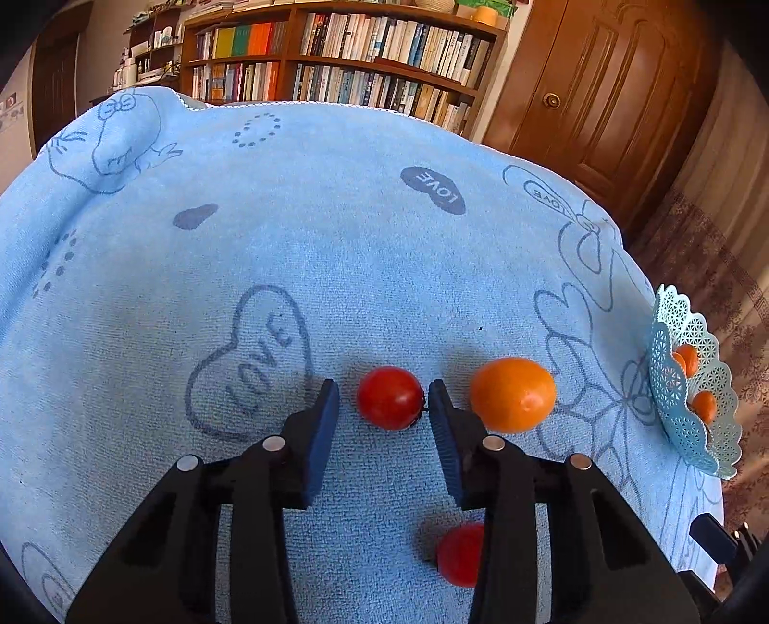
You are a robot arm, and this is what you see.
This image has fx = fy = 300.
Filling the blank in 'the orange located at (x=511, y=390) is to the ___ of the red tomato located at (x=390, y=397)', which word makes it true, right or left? Right.
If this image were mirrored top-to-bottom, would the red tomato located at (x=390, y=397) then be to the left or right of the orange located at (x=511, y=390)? Left.
